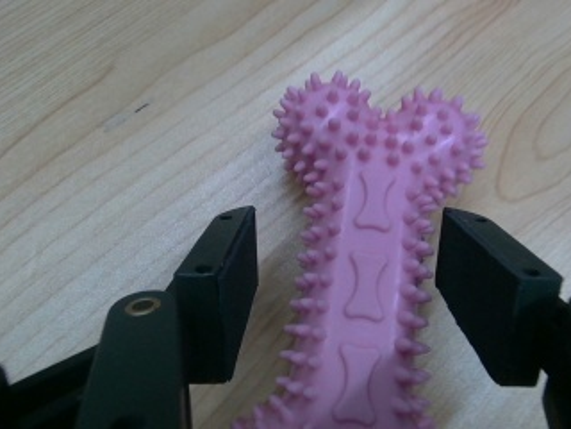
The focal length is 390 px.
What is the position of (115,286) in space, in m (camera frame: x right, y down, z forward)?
(-0.050, 0.021, 0.118)

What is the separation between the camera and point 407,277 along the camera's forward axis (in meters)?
0.075

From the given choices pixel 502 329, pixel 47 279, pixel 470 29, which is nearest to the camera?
pixel 502 329

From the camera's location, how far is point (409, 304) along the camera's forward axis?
0.073m

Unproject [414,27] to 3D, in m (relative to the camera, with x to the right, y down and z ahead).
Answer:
(0.050, -0.072, 0.145)

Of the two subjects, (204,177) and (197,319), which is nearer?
(197,319)

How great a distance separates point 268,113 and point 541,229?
9.8 cm

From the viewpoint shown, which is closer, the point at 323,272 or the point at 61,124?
the point at 323,272

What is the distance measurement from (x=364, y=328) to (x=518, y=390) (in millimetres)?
63

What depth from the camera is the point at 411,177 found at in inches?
3.66

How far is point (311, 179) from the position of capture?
8.8cm

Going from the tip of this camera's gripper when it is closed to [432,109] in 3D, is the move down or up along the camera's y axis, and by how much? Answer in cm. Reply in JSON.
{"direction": "up", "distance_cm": 3.3}

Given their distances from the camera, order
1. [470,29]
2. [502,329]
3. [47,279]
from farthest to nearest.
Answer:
[470,29], [47,279], [502,329]

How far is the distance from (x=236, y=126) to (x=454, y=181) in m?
0.077

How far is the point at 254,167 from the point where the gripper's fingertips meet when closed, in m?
0.039

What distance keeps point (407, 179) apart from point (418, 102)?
0.021 m

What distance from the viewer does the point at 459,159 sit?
88 mm

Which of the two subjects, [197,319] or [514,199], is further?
[514,199]

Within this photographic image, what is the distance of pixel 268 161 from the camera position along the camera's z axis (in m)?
0.129

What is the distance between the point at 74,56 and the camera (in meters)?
0.145

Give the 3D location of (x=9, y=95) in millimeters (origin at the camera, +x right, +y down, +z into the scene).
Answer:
(-96, -41, 140)

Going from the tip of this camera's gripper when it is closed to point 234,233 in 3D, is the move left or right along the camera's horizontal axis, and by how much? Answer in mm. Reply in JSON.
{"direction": "left", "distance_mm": 28}

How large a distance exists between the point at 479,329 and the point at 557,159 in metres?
0.084

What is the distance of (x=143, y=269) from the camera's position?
0.119 m

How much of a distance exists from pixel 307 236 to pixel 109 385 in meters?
0.045

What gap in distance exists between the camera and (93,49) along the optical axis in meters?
0.146

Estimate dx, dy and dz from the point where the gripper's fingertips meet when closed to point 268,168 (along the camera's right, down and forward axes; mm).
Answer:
(-22, -23, 16)
